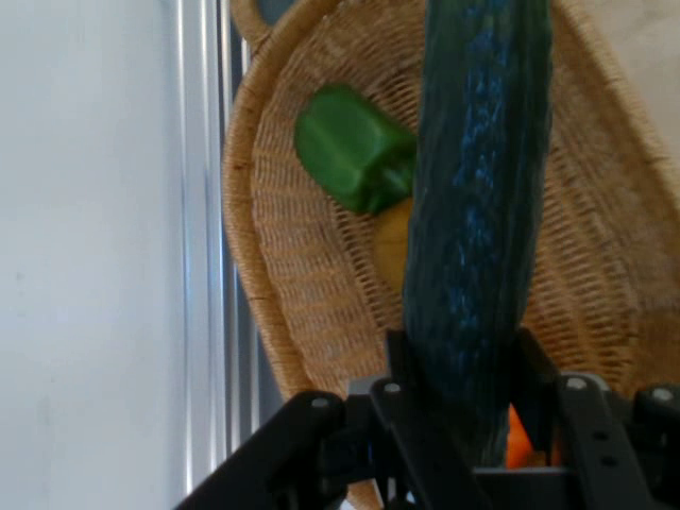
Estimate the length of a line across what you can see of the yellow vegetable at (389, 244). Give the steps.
Actual span ≈ 4.9 cm
Edges: (385, 282), (394, 206)
Apparent span = √((394 − 385)² + (282 − 206)²) = 77 px
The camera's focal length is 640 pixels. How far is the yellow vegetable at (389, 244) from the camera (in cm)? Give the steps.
Depth = focal length × actual span ÷ apparent span = 640 × 4.9 ÷ 77 = 40.7 cm
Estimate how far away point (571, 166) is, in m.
0.39
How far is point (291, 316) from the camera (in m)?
0.46
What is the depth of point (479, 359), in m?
0.16
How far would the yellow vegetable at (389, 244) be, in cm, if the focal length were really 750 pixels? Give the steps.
Depth = focal length × actual span ÷ apparent span = 750 × 4.9 ÷ 77 = 47.7 cm
